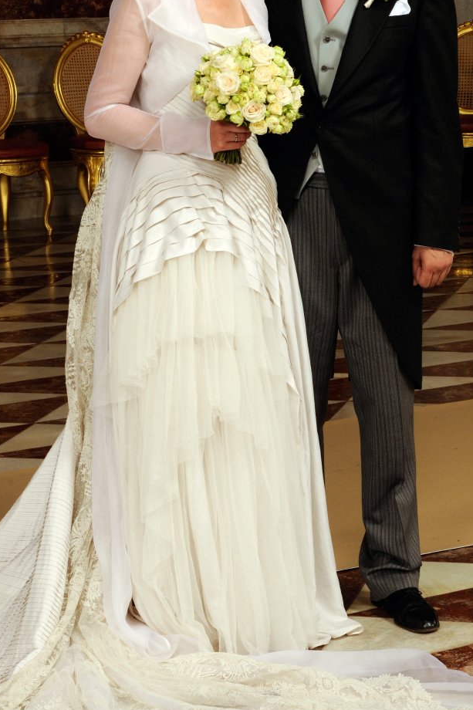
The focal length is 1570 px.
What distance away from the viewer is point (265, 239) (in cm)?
327

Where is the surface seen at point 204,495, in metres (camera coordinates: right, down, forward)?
(-0.07, 0.28, 3.15)

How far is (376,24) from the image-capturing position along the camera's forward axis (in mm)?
3276

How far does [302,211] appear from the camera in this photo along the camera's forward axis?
3.44 meters

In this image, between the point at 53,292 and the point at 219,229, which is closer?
the point at 219,229

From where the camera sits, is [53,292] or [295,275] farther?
[53,292]

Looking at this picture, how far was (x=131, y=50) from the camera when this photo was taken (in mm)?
3188

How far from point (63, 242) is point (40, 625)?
24.6 feet

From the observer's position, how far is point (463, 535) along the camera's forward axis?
161 inches

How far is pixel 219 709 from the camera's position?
2.86m

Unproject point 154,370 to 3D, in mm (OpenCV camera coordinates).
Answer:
(-163, 30, 3134)

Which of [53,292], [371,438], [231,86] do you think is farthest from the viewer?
[53,292]

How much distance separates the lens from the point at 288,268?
11.0ft

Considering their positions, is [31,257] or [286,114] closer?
[286,114]

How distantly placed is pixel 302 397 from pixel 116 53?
32.0 inches

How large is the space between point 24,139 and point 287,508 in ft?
26.2

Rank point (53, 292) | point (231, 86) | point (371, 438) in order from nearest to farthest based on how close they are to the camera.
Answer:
1. point (231, 86)
2. point (371, 438)
3. point (53, 292)

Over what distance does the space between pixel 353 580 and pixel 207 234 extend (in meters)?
1.07

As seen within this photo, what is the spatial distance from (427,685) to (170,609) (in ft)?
1.83

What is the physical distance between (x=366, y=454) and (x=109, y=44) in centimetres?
109

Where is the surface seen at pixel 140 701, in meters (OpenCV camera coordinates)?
(-0.18, 0.65, 2.93)

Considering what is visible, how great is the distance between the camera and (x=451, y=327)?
281 inches

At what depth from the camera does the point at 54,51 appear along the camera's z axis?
11702 millimetres
